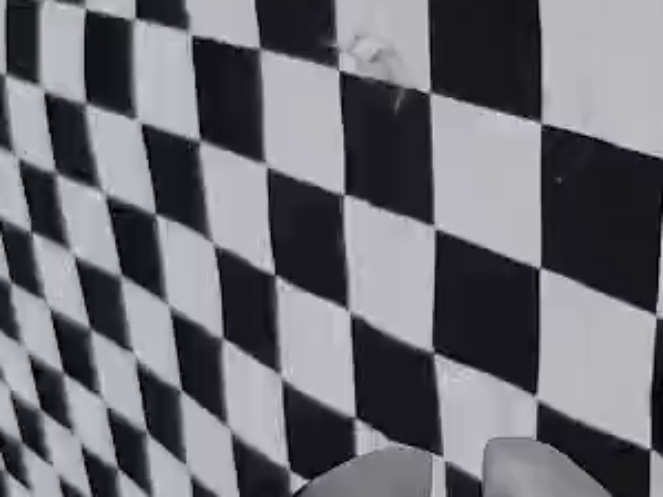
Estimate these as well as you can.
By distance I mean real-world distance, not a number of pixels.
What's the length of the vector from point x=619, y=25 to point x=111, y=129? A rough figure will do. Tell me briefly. Roughly 0.13 m.
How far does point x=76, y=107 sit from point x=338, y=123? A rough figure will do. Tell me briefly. About 0.09 m, straight-line.
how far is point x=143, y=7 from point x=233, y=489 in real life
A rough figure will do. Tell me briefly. About 0.10 m, straight-line.
